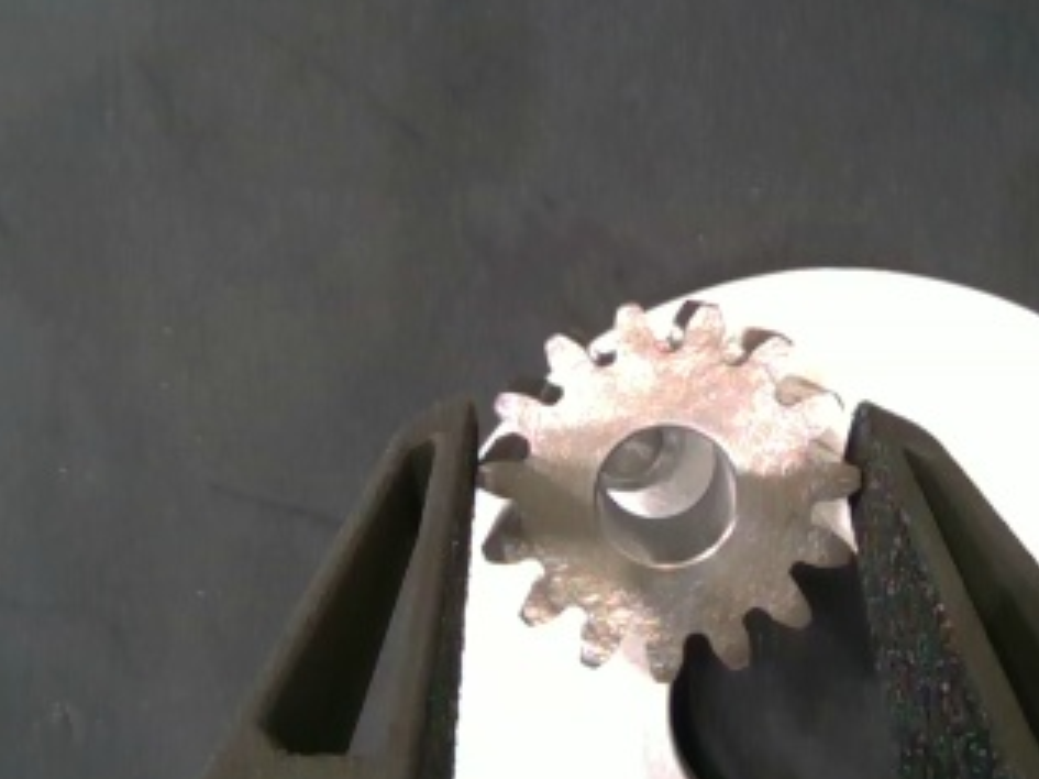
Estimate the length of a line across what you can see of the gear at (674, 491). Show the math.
Real size ≈ 3.7 cm
Endpoints: (496, 491), (849, 491)
Apparent size = 849 - 496 = 353 px
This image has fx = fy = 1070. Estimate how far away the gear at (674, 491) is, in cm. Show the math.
Distance = focal length · real size / apparent size = 1070 · 3.7 / 353 = 11.2 cm
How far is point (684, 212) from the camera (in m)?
0.173
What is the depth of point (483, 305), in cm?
17.7
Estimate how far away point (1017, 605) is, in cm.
9.4
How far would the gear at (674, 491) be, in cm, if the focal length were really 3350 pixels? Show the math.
Distance = focal length · real size / apparent size = 3350 · 3.7 / 353 = 35.1 cm
